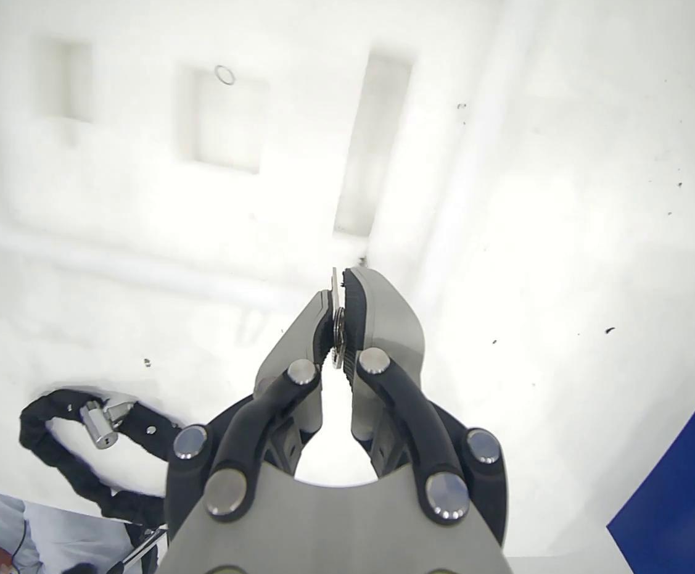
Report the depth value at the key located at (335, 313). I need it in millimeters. The depth is 122 millimeters.
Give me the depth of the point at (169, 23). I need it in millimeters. It's roughly 139 millimeters from the lens.
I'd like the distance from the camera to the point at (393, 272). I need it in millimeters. It's roughly 190 millimeters from the lens.
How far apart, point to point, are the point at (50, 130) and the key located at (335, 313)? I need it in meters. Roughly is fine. Around 0.20 meters, point to point.
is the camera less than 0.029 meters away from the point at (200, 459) nope
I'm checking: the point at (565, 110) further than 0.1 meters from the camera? yep
